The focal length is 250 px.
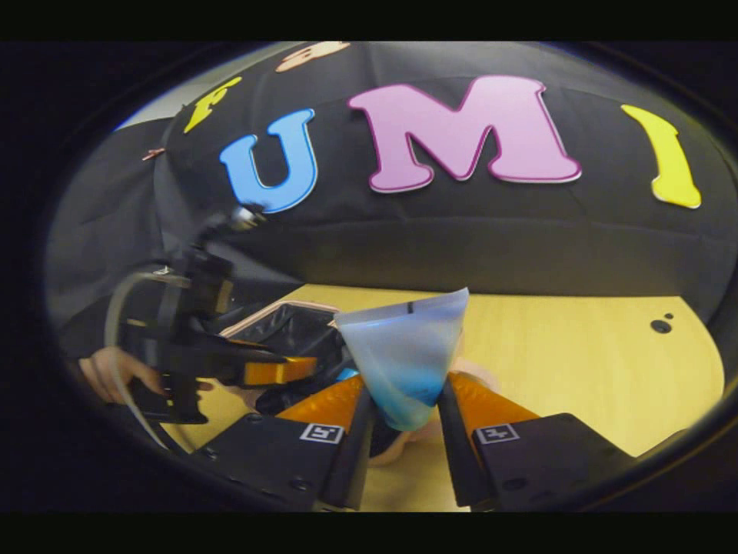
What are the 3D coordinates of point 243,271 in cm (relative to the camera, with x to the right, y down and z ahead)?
(-42.8, -2.1, 74.9)

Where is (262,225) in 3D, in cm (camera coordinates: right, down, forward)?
(-28.3, -15.3, 58.5)

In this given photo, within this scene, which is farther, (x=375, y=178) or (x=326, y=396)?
(x=375, y=178)

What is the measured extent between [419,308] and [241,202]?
619mm

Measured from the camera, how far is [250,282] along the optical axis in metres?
0.768

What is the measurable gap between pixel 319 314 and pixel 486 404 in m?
0.438

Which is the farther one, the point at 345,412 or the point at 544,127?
the point at 544,127

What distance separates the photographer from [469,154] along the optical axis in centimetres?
32.1

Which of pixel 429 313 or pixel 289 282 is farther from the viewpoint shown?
pixel 289 282

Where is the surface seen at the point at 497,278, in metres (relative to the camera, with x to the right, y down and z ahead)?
(0.255, 0.001, 0.437)

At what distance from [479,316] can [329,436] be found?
0.431 m

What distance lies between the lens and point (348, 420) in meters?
0.085

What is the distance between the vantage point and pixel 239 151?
0.461 m

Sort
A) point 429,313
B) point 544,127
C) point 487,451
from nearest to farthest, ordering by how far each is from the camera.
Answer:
point 487,451, point 429,313, point 544,127

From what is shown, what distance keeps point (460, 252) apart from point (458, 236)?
1.50 inches

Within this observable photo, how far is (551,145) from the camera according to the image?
0.250 m

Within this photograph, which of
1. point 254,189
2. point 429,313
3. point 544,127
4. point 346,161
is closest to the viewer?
point 429,313

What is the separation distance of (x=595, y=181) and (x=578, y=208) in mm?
68

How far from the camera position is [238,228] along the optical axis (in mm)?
586

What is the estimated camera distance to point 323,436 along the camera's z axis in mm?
66

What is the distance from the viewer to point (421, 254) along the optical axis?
0.478 metres

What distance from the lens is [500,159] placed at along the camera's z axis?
0.302 m

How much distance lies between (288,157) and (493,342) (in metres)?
0.583
